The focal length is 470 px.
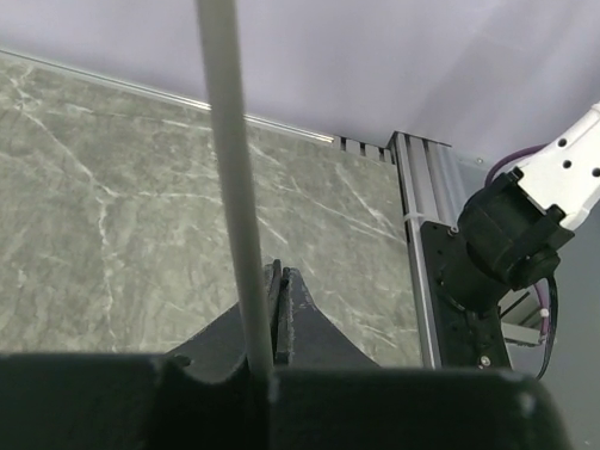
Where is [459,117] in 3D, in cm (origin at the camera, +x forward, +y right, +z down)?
(67.7, 23.3, -15.7)

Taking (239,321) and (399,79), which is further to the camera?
(399,79)

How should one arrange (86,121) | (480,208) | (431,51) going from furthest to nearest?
(431,51), (86,121), (480,208)

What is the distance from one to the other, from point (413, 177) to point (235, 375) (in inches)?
23.51

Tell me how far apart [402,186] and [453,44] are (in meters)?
0.195

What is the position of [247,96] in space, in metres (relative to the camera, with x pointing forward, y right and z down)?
(0.671, -0.076, -0.186)

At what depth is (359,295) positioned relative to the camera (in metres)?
0.467

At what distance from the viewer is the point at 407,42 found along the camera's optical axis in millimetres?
604

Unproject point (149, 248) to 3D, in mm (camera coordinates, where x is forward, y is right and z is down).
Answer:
(436, -140, 22)

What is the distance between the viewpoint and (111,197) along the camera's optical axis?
0.466 meters

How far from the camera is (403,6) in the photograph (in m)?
0.571

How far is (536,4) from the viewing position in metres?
0.560

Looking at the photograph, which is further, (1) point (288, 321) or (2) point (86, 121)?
(2) point (86, 121)

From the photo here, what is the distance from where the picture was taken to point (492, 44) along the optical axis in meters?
0.599

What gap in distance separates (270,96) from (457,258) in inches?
14.07

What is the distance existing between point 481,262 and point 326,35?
0.353 metres

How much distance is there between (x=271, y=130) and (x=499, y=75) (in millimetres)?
318

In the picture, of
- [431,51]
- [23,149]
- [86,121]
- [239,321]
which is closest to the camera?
[239,321]

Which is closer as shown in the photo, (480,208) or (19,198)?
(480,208)

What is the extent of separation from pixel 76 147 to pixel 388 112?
0.417 metres

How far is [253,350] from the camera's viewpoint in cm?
8.1

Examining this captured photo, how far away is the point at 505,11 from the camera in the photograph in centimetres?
56.7

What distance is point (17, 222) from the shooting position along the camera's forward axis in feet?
1.364
